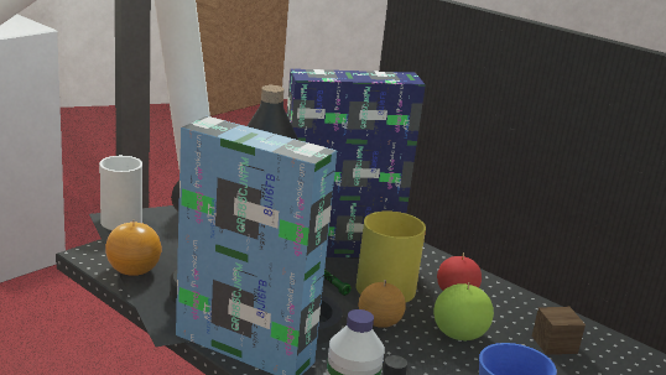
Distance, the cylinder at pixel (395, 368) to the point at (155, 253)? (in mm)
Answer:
404
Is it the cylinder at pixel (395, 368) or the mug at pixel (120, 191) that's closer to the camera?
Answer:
cylinder
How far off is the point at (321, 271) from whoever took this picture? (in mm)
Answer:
1143
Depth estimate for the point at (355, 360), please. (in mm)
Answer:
1054
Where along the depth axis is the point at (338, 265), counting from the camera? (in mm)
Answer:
1463
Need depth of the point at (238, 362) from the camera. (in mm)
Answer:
1190
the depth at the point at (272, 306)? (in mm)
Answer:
1136
